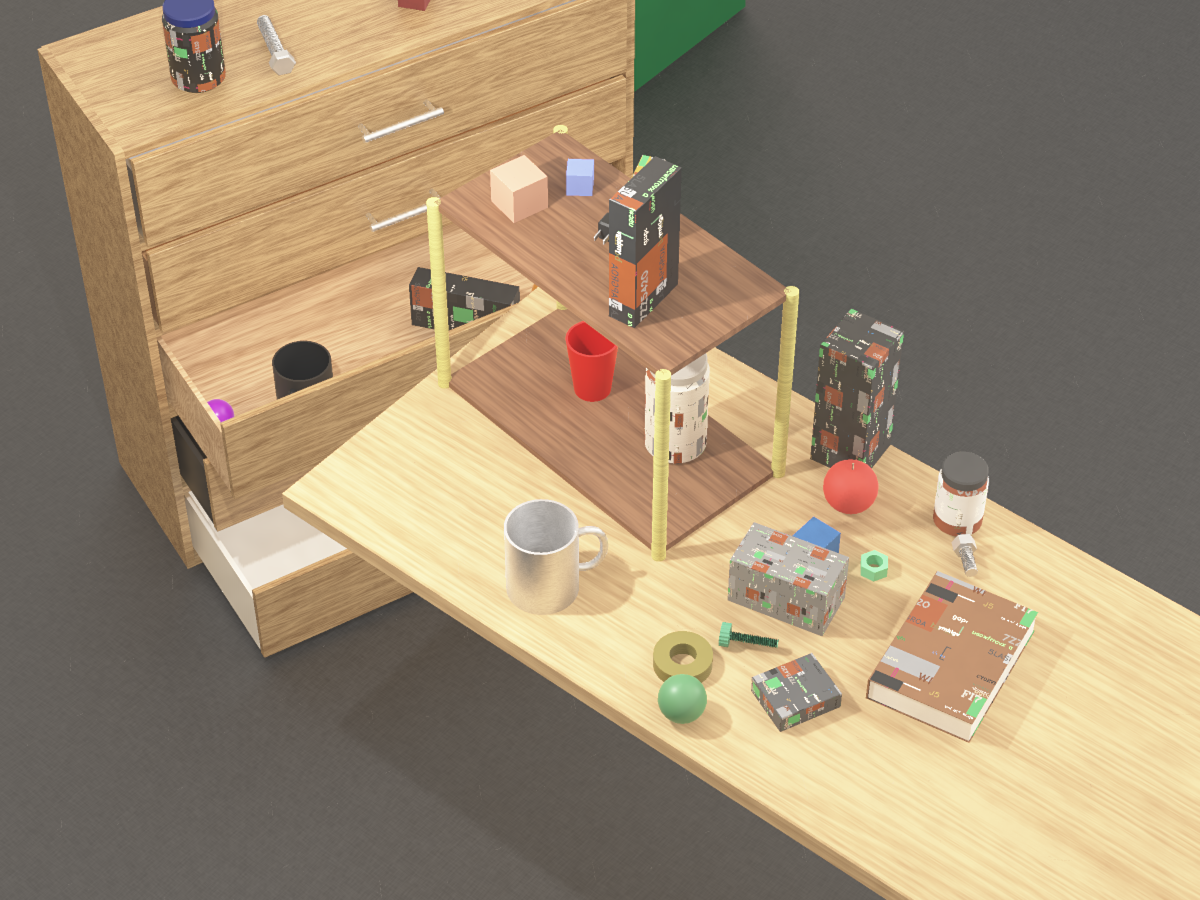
In the real scene, the box seen at (787, 578) and the block seen at (580, 177) are separated by 55 centimeters, point to point.
The range from the camera to the ball seen at (682, 698) is 286 centimeters.
Point (1166, 796) appears at a camera distance of 283 centimeters.
Measured point to point, the cube seen at (519, 188) and the ball seen at (682, 698) are 64 centimeters apart.
From the viewpoint of this photo, the box seen at (787, 578) is 295 centimeters away.
Point (1011, 665) sits 295 centimeters from the camera.
Relative to the camera, the cube seen at (519, 188) sits at a depth of 300 centimeters.
From the lens, the block seen at (580, 177) is about 305 centimeters away.
